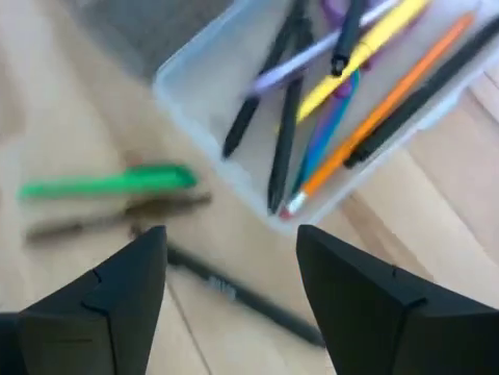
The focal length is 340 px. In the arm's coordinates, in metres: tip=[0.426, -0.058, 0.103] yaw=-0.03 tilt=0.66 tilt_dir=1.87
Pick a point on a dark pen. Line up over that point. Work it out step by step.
Dark pen: pixel (242, 295)
Spot straight below the gripper: (267, 261)
Error right in the image ≈ -0.015 m
Error up in the image ≈ -0.020 m
Image right, in the arm's axes = (cos(yaw), sin(yaw)) = (cos(-0.03), sin(-0.03)) = (1.000, -0.030)
Image up, in the arm's axes = (-sin(yaw), cos(yaw)) = (0.030, 1.000)
Move = error right · image right + error up · image up = -0.015 · (1.000, -0.030) + (-0.020) · (0.030, 1.000) = (-0.016, -0.020) m
Goal = tip + move = (0.426, -0.058) + (-0.016, -0.020) = (0.410, -0.078) m
Length of the move = √((-0.016)² + (-0.020)²) = 0.026 m
Already lined up (within 0.02 m)? 0.026 ≥ 0.02, so no
